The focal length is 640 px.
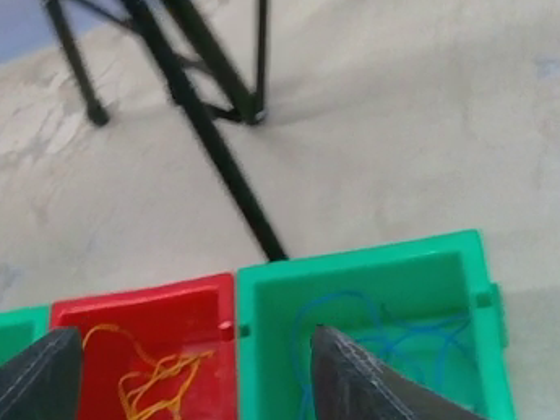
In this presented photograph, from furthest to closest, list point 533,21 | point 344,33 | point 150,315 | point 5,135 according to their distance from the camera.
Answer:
point 5,135 → point 344,33 → point 533,21 → point 150,315

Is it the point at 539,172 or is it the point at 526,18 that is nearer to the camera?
the point at 539,172

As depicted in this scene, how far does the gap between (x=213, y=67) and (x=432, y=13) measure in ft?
0.531

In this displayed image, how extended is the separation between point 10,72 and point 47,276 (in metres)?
0.247

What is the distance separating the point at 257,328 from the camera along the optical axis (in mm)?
318

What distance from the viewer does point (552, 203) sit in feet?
1.239

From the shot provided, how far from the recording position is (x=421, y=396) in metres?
0.100

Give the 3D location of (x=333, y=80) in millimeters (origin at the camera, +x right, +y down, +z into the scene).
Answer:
(36, -91, 470)

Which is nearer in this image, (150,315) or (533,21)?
(150,315)

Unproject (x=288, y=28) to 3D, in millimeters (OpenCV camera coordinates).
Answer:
(5, -139, 509)

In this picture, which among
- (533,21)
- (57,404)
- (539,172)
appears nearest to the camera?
(57,404)

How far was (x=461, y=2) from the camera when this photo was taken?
462 mm

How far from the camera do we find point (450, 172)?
40.7 centimetres

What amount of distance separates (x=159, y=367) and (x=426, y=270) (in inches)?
7.34

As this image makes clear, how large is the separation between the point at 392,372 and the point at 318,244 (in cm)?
30.3

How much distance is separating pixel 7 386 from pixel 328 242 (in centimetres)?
32.5

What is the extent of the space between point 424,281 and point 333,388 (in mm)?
209

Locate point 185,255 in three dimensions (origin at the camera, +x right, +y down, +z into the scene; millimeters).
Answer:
(-67, 32, 445)

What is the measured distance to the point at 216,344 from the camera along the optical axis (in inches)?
15.55

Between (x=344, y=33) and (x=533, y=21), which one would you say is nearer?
(x=533, y=21)

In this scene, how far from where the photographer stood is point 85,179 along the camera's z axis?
1.683 ft

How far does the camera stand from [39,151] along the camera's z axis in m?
0.548

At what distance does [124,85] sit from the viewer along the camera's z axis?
54.6 cm
